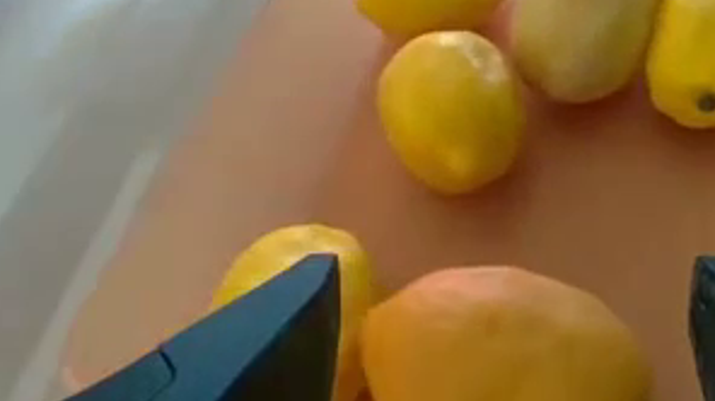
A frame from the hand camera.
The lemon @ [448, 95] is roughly 47mm across.
